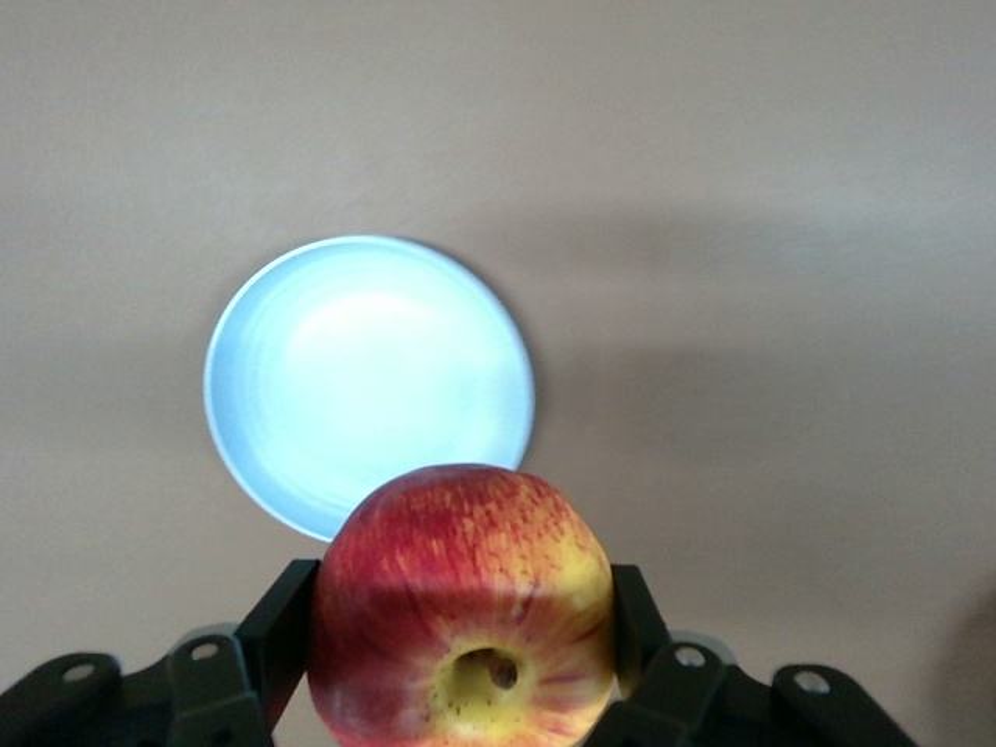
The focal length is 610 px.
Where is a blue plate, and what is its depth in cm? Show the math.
Location: (364, 364)
Opposite edges: (212, 433), (511, 317)
Span in pixels = sqrt((511 - 212)^2 + (433 - 317)^2) = 321 px
Real span ≈ 19.9 cm
Depth = focal length * real span / span in pixels = 610 * 19.9 / 321 = 37.8 cm
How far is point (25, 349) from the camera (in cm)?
38.5
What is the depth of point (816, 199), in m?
0.366
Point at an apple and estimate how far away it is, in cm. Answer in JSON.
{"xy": [461, 603], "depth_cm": 11.7}
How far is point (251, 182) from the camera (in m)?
0.361
